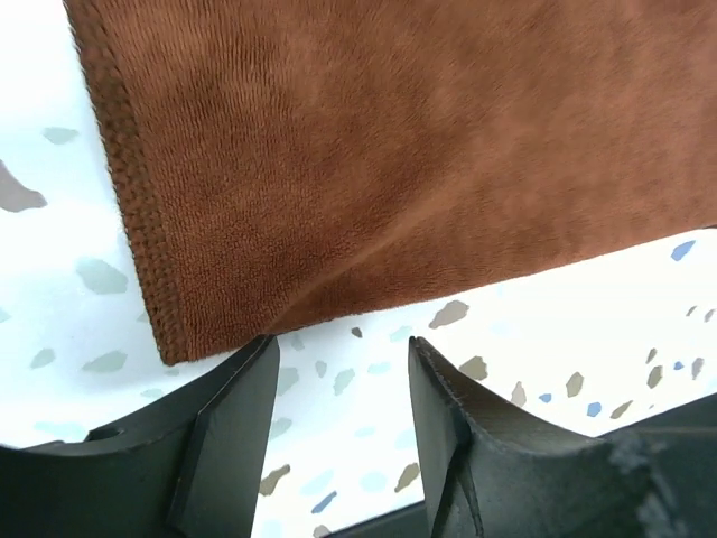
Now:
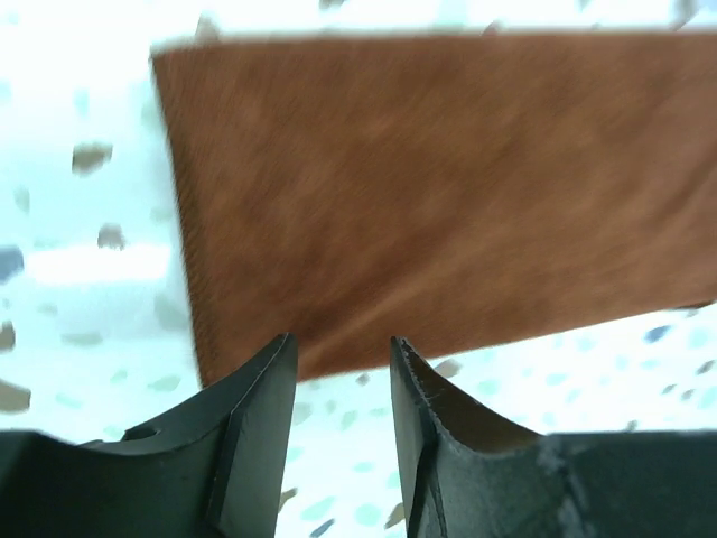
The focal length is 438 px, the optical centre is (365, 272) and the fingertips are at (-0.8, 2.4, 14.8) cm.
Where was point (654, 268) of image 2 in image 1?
[698, 176]
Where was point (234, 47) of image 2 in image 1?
out of view
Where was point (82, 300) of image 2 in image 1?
out of view
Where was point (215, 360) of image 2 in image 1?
[178, 336]
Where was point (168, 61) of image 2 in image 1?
out of view
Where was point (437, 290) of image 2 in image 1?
[454, 209]
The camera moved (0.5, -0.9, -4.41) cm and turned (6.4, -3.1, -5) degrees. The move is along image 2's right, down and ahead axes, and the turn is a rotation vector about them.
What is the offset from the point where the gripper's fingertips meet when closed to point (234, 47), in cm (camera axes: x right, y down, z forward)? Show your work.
In image 1: out of view, so can't triangulate
Depth ≈ 15.7 cm
Right of the camera ≈ -4.8 cm
Down from the camera ≈ -8.2 cm
Offset = (right, down, depth) - fingertips = (-4.8, -8.2, 15.7) - (-0.8, 2.4, 14.8) = (-4.0, -10.6, 0.9) cm
Between the fingers? no
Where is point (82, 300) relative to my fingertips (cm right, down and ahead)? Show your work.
In image 1: out of view, so can't triangulate
Depth ≈ 17.8 cm
Right of the camera ≈ -11.7 cm
Down from the camera ≈ 1.2 cm
Offset = (right, down, depth) - fingertips = (-11.7, 1.2, 17.8) - (-0.8, 2.4, 14.8) = (-10.9, -1.2, 3.0) cm
Between the fingers? no
